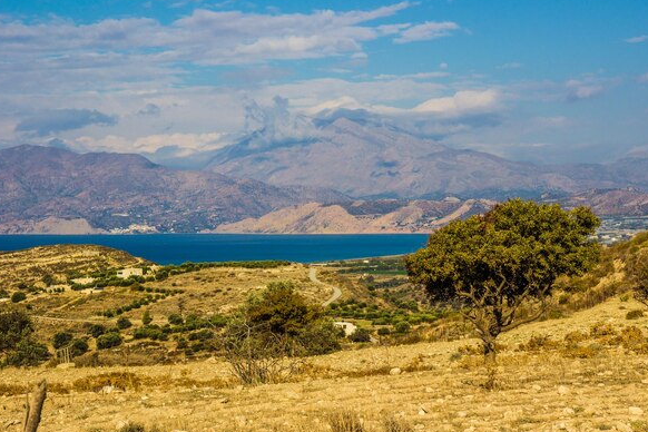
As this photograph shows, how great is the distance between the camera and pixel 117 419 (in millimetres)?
16733

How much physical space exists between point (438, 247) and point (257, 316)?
1538cm

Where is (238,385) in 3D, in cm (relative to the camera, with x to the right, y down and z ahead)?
(-301, 601, 2254)

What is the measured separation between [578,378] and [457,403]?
4.84 metres

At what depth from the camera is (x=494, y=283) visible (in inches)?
1027

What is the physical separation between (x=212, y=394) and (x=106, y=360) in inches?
826

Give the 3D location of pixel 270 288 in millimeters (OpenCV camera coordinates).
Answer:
(-4241, 5740, 50047)

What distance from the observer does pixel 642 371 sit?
19.1 meters

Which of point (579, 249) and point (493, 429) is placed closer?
point (493, 429)

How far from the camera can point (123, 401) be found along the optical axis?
19.6 metres

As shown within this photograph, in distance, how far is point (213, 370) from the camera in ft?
97.2

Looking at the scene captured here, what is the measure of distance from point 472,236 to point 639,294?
6826 millimetres

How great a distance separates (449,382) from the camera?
19835mm

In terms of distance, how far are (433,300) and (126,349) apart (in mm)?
32175

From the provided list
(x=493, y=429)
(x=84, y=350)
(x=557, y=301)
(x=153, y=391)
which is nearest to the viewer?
(x=493, y=429)

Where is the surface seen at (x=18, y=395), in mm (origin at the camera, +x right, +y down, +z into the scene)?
(-10743, 6325, 22522)

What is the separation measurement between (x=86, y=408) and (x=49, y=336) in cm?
4966

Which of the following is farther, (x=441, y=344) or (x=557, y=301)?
(x=557, y=301)

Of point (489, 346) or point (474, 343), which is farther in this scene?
point (474, 343)

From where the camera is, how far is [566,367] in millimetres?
20942

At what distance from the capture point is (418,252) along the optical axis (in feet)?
91.6

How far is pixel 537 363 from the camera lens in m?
22.6

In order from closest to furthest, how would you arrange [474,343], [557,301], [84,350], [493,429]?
[493,429] < [474,343] < [557,301] < [84,350]
